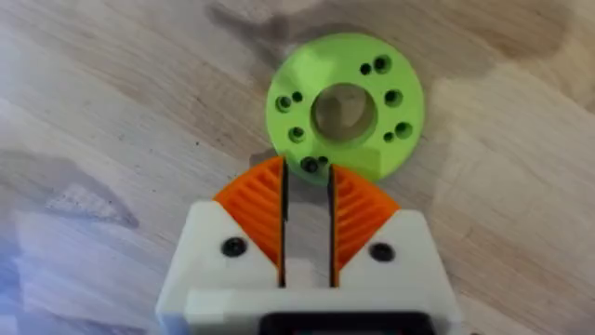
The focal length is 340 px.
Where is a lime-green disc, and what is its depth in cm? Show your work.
Location: (344, 59)
Edge pixels: (266, 113), (423, 102)
Span in the image = √((423 - 266)² + (113 - 102)²) = 157 px
Physical span ≈ 8.9 cm
Distance = focal length · physical span / span in the image = 340 · 8.9 / 157 = 19.3 cm
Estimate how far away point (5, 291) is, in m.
0.268
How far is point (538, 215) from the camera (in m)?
0.222
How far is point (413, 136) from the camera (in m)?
0.194
